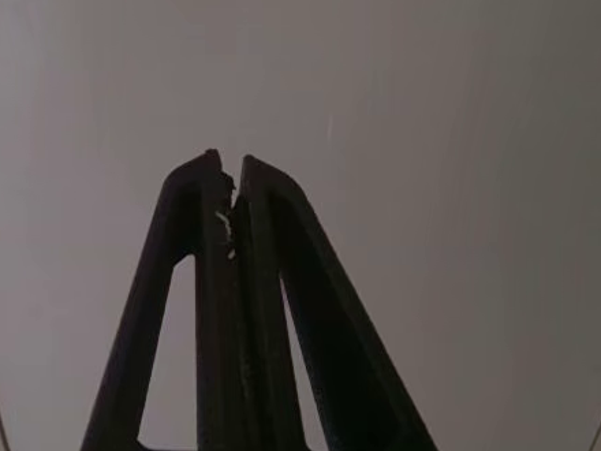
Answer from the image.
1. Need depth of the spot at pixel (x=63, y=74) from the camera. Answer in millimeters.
506 mm
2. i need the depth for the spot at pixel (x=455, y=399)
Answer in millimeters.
734 mm
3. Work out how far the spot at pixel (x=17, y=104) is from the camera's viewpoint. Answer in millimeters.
516 mm
